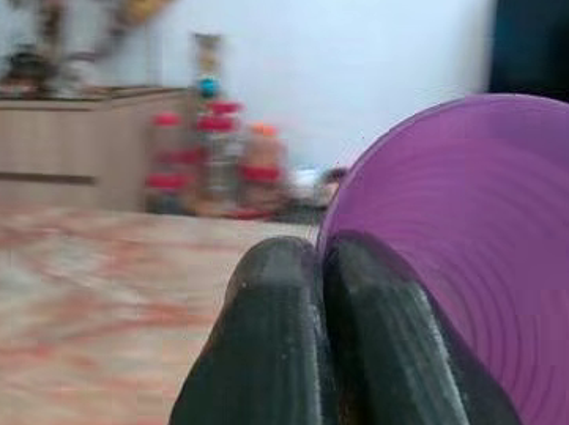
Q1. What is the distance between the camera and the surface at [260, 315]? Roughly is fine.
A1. 0.07 metres.

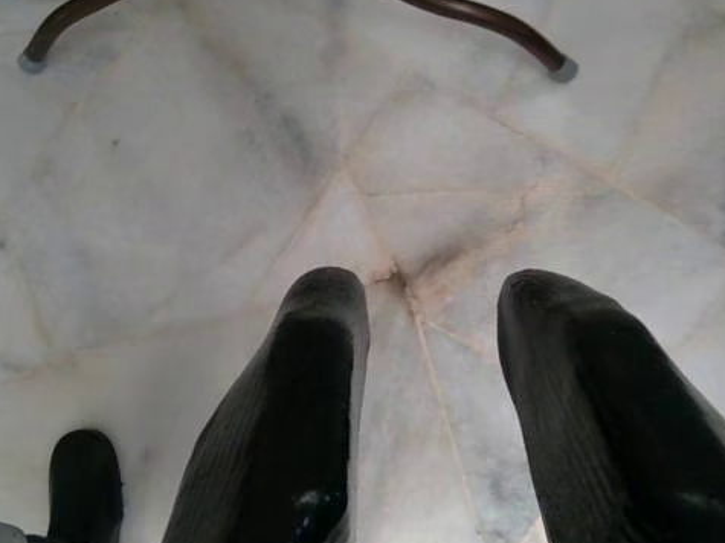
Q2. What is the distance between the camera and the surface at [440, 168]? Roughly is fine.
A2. 0.69 metres.

